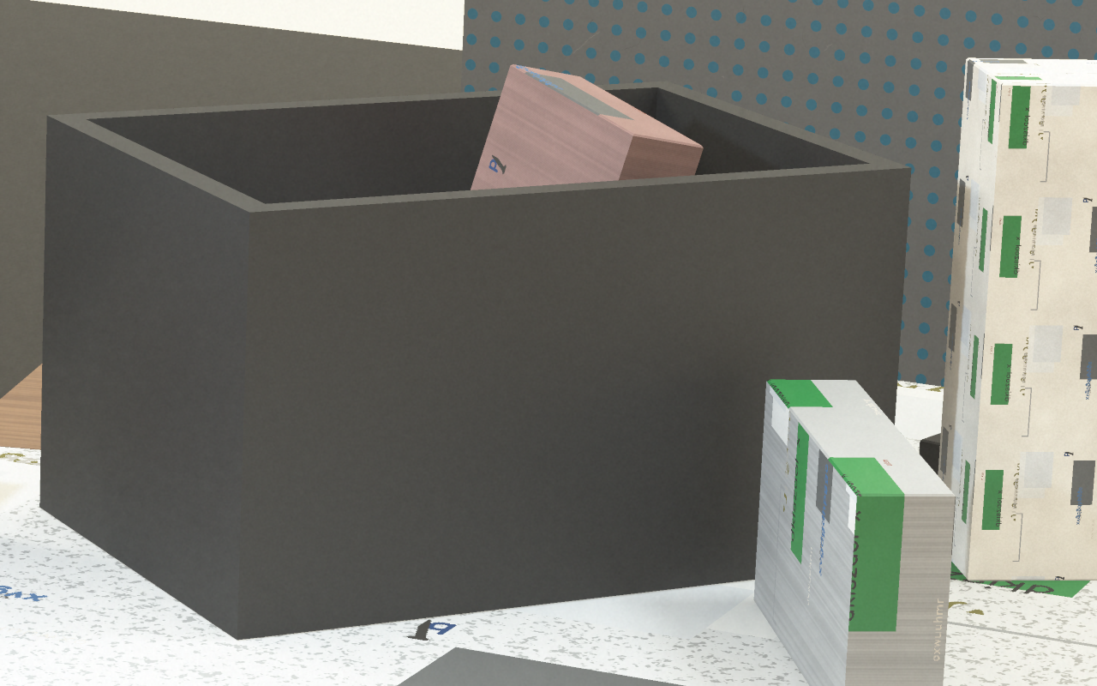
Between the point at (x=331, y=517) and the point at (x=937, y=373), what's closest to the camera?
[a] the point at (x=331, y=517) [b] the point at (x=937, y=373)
a
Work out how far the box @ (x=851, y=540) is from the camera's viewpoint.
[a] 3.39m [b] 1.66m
b
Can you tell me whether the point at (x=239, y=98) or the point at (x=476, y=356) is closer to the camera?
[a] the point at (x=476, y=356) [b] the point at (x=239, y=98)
a
